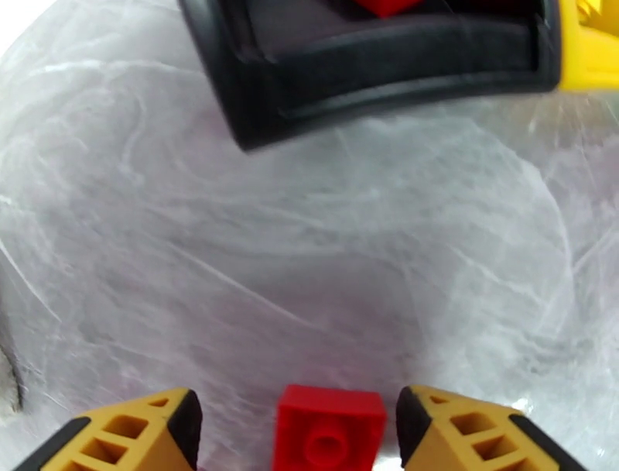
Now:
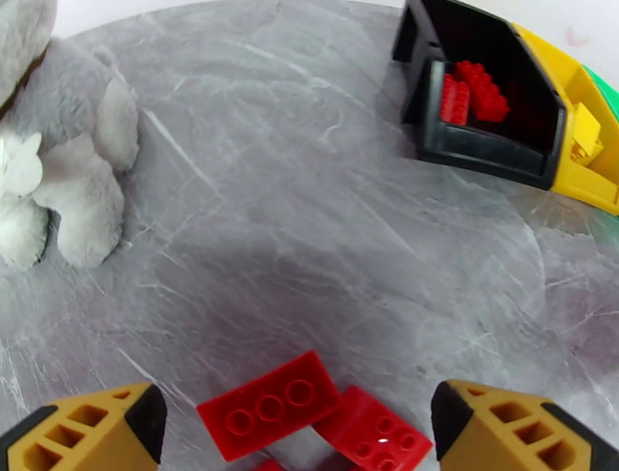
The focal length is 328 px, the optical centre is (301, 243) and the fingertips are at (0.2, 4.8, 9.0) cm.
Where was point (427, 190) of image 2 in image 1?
[305, 180]
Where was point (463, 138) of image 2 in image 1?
[327, 61]
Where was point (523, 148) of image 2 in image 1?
[482, 25]
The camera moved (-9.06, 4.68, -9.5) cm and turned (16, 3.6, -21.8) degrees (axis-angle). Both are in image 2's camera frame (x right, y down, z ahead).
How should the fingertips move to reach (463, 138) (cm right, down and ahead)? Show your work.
Match in image 1: (327, 61)
Lens distortion: too large to triangulate
Estimated depth ≈ 18.2 cm
Right of the camera ≈ 10.5 cm
Down from the camera ≈ -6.8 cm
Offset = (right, down, depth) - fingertips = (10.5, -6.8, 18.2) - (0.2, 4.8, 9.0) = (10.3, -11.6, 9.2) cm
If I closed now, would that point be between the fingertips? no
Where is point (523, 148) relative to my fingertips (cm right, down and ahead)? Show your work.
Match in image 1: (482, 25)
Lens distortion: too large to triangulate
Estimated depth ≈ 17.9 cm
Right of the camera ≈ 15.6 cm
Down from the camera ≈ -6.7 cm
Offset = (right, down, depth) - fingertips = (15.6, -6.7, 17.9) - (0.2, 4.8, 9.0) = (15.4, -11.5, 8.9) cm
If I closed now, would that point be between the fingertips? no
